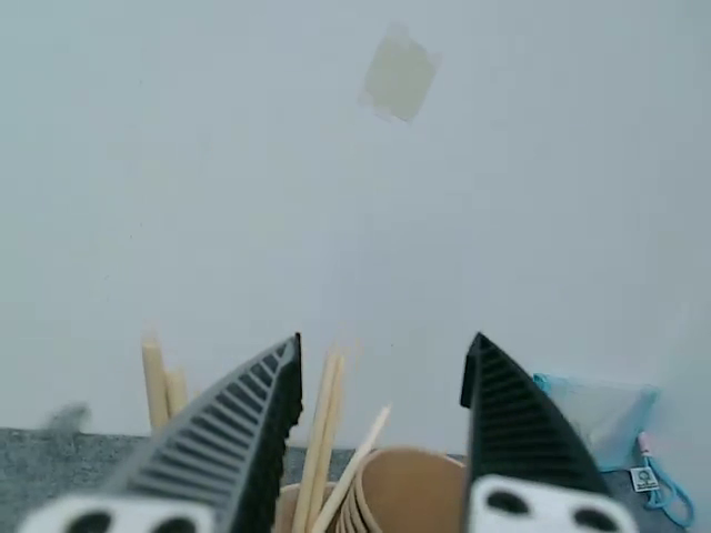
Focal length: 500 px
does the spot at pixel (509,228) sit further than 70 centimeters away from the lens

nope

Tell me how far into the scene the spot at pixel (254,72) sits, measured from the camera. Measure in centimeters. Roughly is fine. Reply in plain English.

Along the camera's viewing axis, the spot at pixel (254,72) is 36 centimeters out.

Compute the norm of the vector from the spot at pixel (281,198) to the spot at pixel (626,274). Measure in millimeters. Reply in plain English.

The distance from the spot at pixel (281,198) to the spot at pixel (626,274) is 370 millimeters.

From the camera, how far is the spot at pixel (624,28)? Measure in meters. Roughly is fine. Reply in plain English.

The distance from the camera to the spot at pixel (624,28) is 0.42 meters.

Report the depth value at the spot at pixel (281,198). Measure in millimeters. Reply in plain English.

Looking through the camera, the spot at pixel (281,198) is about 396 millimeters away.

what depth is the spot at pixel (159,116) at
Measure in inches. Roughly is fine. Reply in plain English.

From where the picture was taken, the spot at pixel (159,116) is about 14 inches away.

